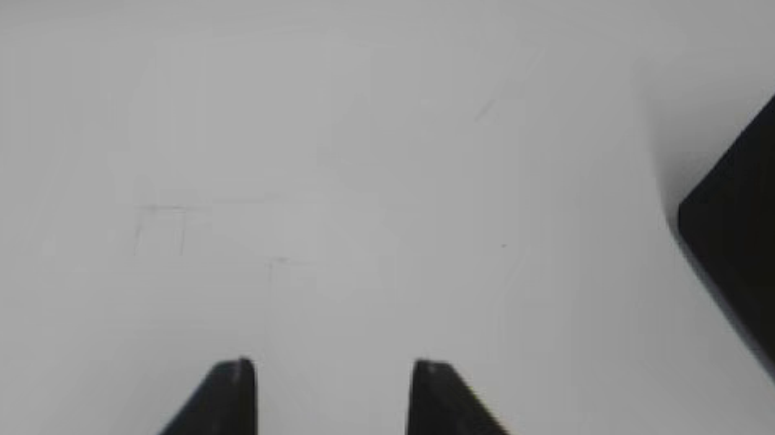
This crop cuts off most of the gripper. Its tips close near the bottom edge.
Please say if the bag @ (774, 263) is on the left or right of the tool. right
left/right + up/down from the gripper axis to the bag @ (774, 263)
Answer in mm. 185 mm right, 67 mm down
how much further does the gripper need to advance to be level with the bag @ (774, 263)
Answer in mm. 206 mm
